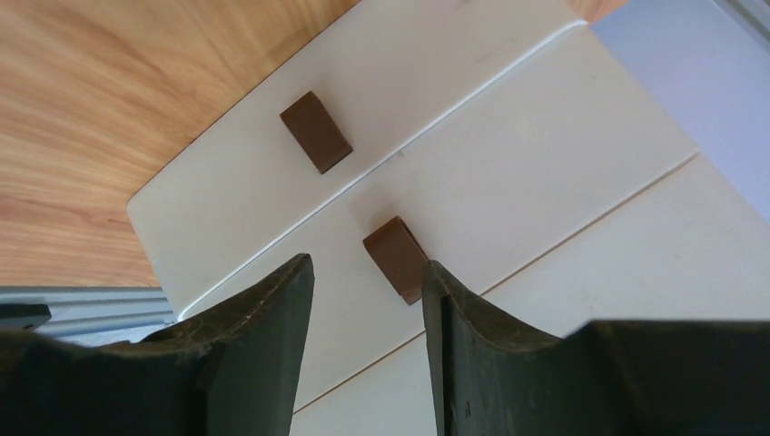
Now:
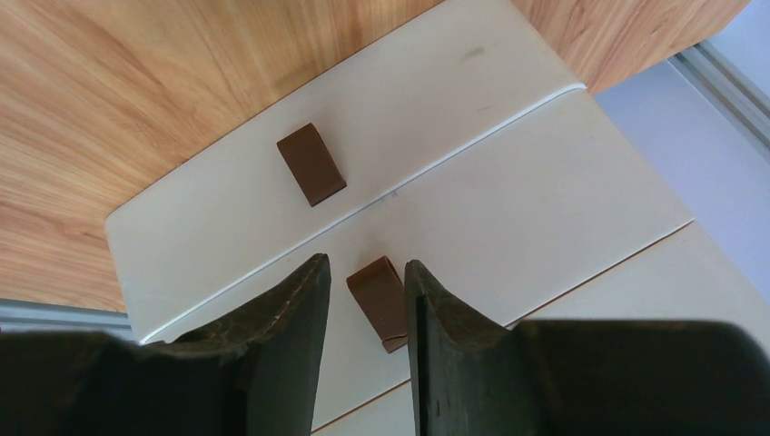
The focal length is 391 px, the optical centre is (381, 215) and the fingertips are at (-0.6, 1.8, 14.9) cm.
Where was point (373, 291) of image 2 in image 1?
[388, 250]
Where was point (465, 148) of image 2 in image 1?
[467, 100]
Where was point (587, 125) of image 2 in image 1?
[589, 65]
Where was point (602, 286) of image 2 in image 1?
[607, 229]
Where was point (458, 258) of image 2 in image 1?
[466, 211]
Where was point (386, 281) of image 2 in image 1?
[400, 240]
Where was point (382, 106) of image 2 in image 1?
[380, 66]
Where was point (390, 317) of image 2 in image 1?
[407, 274]
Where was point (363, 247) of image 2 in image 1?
[375, 209]
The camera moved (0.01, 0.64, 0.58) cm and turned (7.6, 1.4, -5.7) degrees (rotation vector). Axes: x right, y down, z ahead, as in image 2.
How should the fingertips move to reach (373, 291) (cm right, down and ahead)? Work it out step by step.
Match in image 1: (388, 250)
Lens distortion: small
Corrected for the turn = (388, 250) rotated by (-7.6, -1.4, 5.7) degrees = (372, 303)
Shift in y = 303 - 291 = 12 px
Pixels from centre = 303 - 215 = 88 px
Depth = (focal length · move down - pixels from centre · move ahead) / shift = (391 · 0.64 - 88 · 0.58) / 12 = (250.24 - 51.04) / 12 = 199.2 / 12 = 16.6 cm
Right of the camera = (x - centre x) · depth / focal length = (373 - 381) · 16.6 / 391 = -0.3 cm
Down from the camera = (y - centre y) · depth / focal length = (291 - 215) · 16.6 / 391 = 3.2 cm
From the fingertips = (right, down, depth) - fingertips = (-0.3, 3.2, 16.6) - (-0.6, 1.8, 14.9) = (0.3, 1.4, 1.7) cm
Between the fingers? no
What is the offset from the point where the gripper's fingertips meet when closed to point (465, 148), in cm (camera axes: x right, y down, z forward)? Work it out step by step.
Match in image 1: (467, 100)
Lens distortion: small
Corrected for the turn = (467, 100) rotated by (-7.6, -1.4, 5.7) degrees = (463, 163)
Shift in y = 163 - 148 = 15 px
Pixels from centre = 163 - 215 = -52 px
Depth = (focal length · move down - pixels from centre · move ahead) / shift = (391 · 0.64 - (-52) · 0.58) / 15 = (250.24 - (-30.16)) / 15 = 280.4 / 15 = 18.7 cm
Right of the camera = (x - centre x) · depth / focal length = (465 - 381) · 18.7 / 391 = 4.0 cm
Down from the camera = (y - centre y) · depth / focal length = (148 - 215) · 18.7 / 391 = -3.2 cm
From the fingertips = (right, down, depth) - fingertips = (4.0, -3.2, 18.7) - (-0.6, 1.8, 14.9) = (4.6, -5.0, 3.8) cm
Between the fingers? no
